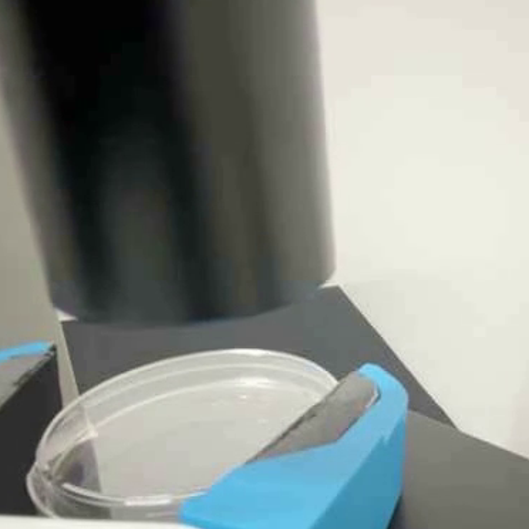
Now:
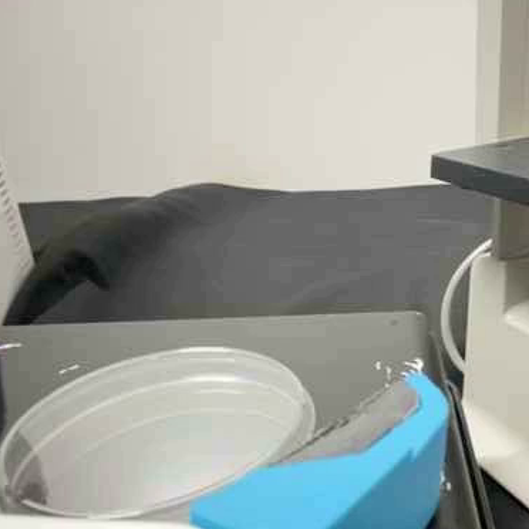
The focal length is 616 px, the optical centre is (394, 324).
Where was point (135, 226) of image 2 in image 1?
out of view
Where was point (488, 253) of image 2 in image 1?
out of view
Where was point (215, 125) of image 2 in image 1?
out of view
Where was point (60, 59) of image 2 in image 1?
out of view
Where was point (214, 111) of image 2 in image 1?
out of view
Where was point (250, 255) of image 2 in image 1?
out of view
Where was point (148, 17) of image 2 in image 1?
out of view
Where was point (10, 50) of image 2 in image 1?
out of view
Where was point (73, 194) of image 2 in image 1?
out of view
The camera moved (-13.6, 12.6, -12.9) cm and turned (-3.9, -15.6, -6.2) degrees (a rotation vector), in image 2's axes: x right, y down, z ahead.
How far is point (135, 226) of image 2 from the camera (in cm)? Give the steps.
Same point in image 1: out of view, so can't triangulate
Depth ≈ 76.5 cm
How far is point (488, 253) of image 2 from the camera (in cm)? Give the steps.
Same point in image 1: out of view, so can't triangulate
Depth ≈ 34.3 cm
